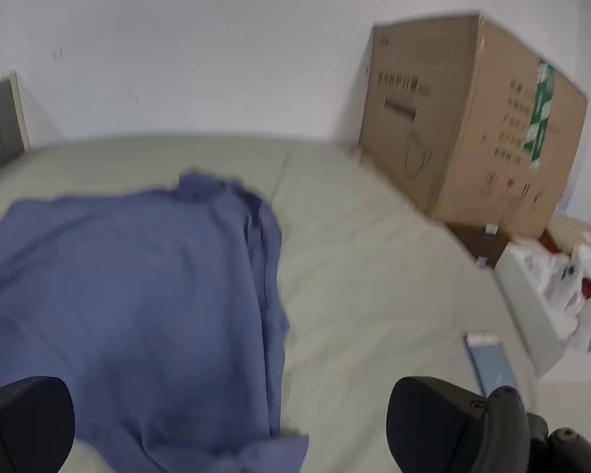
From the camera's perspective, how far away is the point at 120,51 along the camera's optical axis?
783mm

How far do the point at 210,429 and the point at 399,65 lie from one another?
3.287 ft

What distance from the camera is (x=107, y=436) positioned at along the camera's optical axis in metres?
0.178

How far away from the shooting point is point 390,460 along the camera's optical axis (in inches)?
8.72

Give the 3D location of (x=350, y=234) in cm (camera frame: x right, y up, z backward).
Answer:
(10.6, 0.4, -54.4)

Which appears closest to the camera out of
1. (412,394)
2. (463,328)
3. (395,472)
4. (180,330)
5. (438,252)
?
(412,394)

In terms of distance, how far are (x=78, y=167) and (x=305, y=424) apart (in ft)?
2.892

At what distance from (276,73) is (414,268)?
2.793 ft

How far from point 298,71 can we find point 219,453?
3.677 feet

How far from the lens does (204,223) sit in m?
0.492

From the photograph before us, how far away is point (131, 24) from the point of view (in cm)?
73.3

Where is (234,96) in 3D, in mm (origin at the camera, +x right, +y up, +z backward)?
(-208, 535, -981)

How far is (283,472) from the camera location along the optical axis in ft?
0.627

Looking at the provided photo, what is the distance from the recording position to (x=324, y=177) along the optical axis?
77.4 cm

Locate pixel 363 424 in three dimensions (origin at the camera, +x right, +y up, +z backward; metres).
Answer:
(0.081, -0.192, -0.253)

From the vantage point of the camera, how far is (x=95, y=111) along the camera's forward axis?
886 millimetres

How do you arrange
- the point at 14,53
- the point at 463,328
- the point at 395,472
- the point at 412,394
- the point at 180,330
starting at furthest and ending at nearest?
1. the point at 14,53
2. the point at 463,328
3. the point at 180,330
4. the point at 395,472
5. the point at 412,394

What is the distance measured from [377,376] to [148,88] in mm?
1145

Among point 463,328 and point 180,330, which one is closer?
point 180,330

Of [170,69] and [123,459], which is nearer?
[123,459]

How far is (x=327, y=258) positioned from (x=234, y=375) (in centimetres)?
25.6

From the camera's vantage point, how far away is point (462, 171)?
60.1 cm

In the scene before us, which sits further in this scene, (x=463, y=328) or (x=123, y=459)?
(x=463, y=328)
